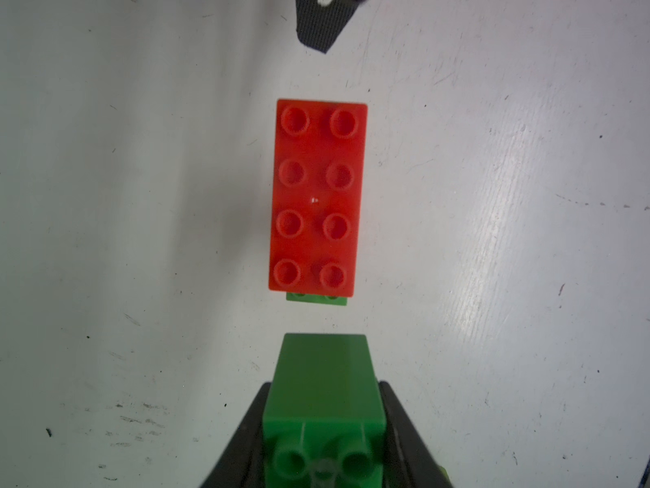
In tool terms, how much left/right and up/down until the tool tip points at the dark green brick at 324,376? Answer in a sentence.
To point right at the dark green brick at 324,376, I need to shift 1 mm to the left and 13 mm up.
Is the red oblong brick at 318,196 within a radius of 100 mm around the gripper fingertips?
Yes
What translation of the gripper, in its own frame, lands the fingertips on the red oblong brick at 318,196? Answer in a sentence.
In the end effector's own frame, reaching the red oblong brick at 318,196 takes a move of 3 mm to the left, 58 mm up and 28 mm forward.
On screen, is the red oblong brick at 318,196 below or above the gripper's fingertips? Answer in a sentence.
The red oblong brick at 318,196 appears above the gripper's fingertips in the photo.
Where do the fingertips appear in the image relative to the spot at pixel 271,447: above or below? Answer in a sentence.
In the image, the fingertips are above the spot at pixel 271,447.
